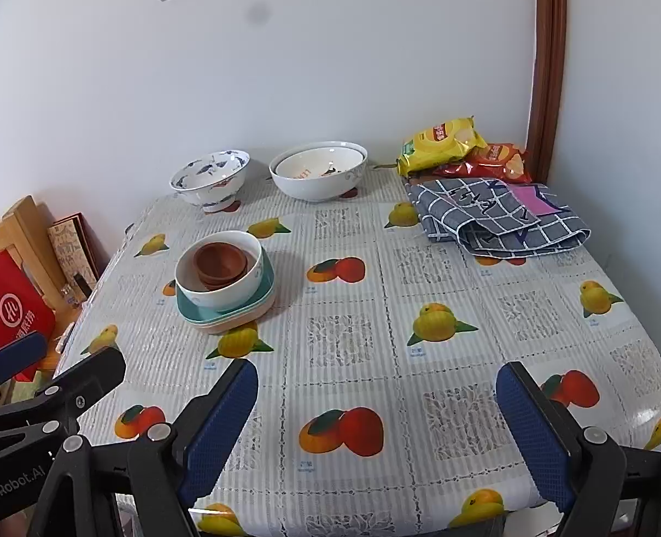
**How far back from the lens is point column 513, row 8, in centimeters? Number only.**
50.3

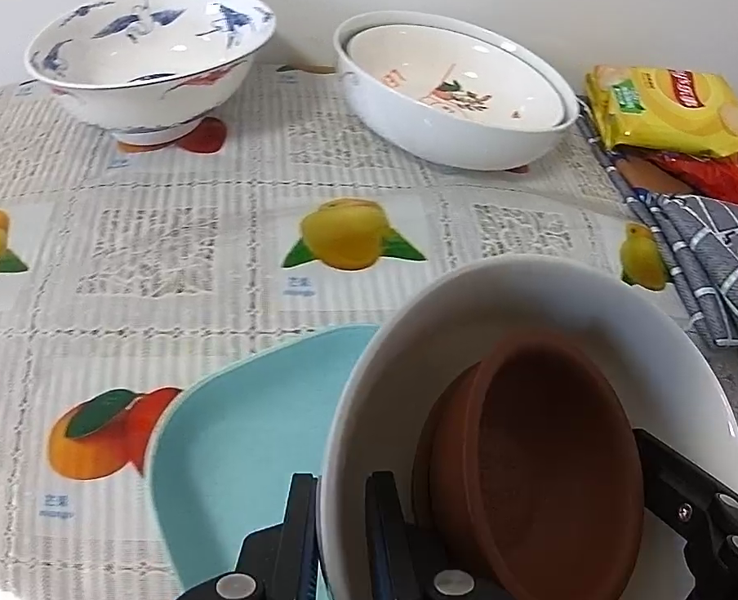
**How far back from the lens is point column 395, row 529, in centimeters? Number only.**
8.8

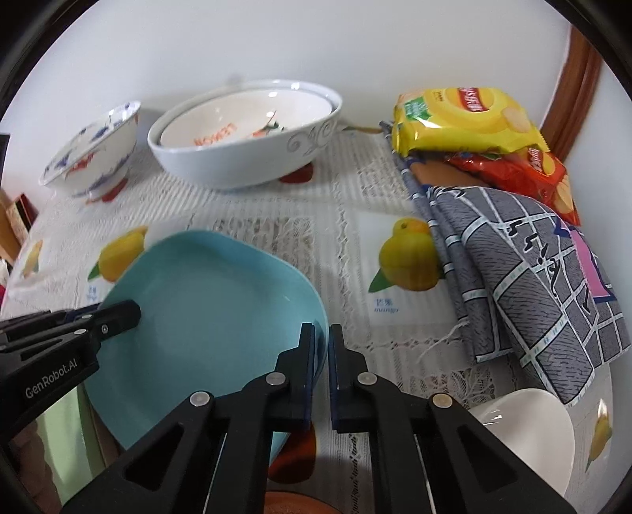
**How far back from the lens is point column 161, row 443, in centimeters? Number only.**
4.6

